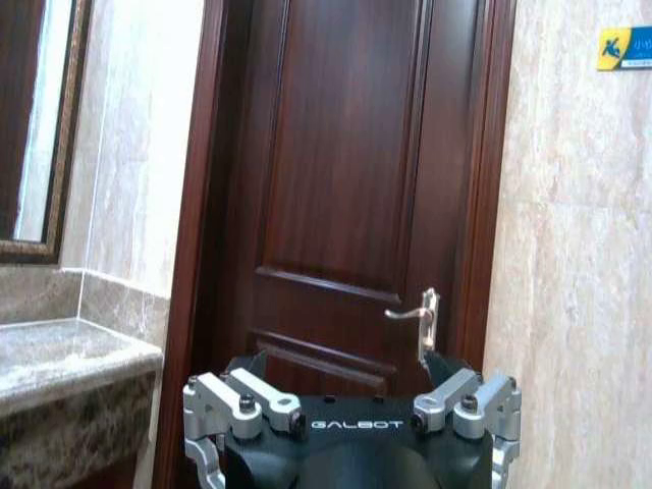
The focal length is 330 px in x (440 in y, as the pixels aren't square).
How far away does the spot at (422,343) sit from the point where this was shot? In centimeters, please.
80.2 cm
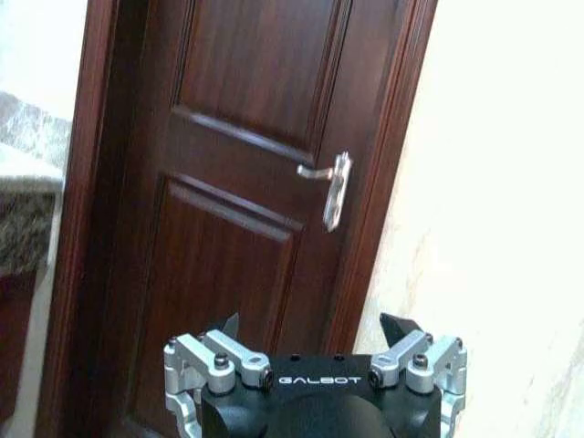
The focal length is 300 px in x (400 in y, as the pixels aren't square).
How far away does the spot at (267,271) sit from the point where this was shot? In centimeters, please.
80.6 cm
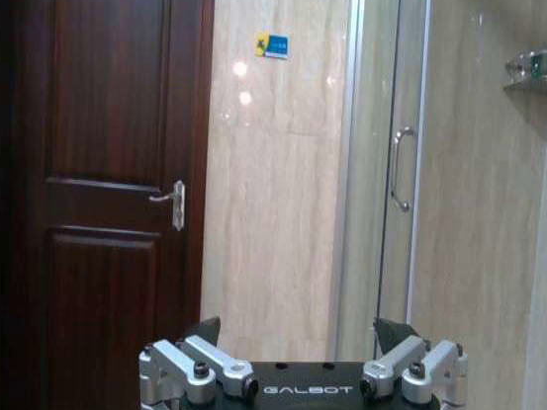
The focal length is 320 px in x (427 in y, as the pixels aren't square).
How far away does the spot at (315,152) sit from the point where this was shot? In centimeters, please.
123.5 cm
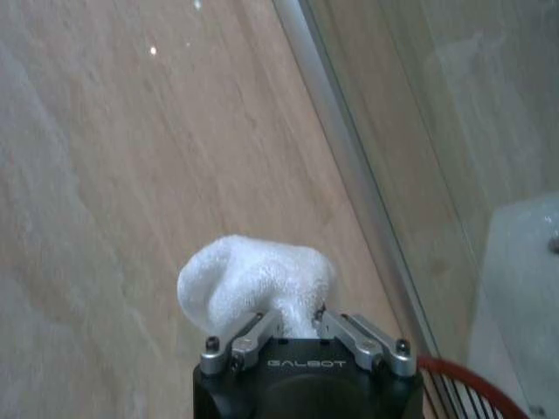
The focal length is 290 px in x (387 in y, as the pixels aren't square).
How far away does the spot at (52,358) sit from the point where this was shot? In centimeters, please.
21.1 cm
